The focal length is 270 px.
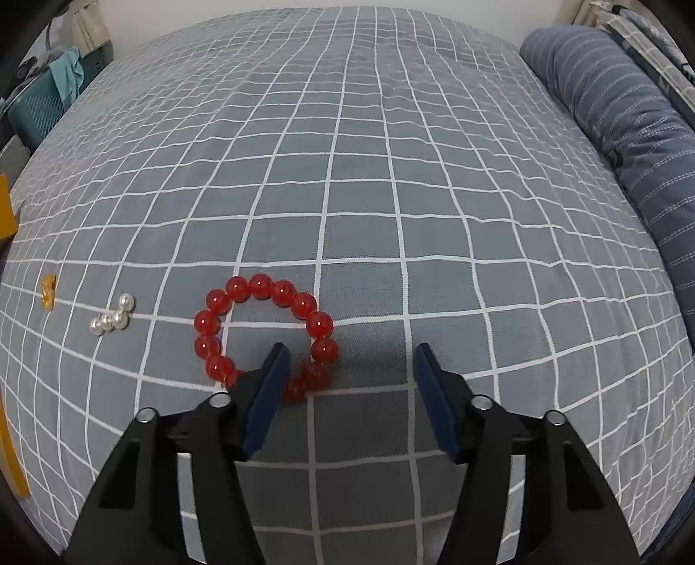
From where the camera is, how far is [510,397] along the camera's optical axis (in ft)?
0.398

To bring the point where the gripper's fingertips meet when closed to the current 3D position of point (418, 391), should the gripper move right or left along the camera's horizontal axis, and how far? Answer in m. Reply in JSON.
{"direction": "right", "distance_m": 0.031}

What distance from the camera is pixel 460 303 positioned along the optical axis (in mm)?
148

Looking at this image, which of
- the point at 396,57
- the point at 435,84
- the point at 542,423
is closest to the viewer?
the point at 542,423

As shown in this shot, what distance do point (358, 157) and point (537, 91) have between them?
0.611m

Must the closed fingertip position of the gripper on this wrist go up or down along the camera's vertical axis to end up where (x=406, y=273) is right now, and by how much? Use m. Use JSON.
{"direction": "up", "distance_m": 0.043}

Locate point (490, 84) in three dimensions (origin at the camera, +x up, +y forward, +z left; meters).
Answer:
(0.391, 0.368, -0.268)

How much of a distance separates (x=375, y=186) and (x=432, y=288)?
0.091 metres

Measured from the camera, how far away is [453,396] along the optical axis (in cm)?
7.8

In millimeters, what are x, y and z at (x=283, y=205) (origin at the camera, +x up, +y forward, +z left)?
(54, 175, 49)

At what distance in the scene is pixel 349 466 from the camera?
10.4cm

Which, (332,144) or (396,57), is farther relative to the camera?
(396,57)

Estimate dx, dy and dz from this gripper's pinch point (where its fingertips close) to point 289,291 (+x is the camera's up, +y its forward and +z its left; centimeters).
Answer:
(3.2, 1.1, 3.6)

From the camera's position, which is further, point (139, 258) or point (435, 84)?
point (435, 84)

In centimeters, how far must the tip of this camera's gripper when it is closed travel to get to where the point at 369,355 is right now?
0.7

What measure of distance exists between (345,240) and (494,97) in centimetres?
42.4

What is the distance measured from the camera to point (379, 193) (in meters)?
0.188

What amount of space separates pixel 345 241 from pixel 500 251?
0.360 ft

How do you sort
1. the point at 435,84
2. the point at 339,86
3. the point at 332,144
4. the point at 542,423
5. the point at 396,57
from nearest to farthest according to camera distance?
the point at 542,423 → the point at 332,144 → the point at 339,86 → the point at 435,84 → the point at 396,57

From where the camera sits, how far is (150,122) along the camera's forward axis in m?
0.240

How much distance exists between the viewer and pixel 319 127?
232 mm

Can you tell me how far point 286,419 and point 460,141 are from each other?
0.972 feet

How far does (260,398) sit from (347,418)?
5.2 cm

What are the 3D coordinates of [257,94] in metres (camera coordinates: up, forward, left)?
(0.245, 0.266, 0.126)

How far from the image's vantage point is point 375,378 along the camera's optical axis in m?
0.125

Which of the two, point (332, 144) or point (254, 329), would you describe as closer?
point (254, 329)

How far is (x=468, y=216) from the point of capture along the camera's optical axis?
7.29 inches
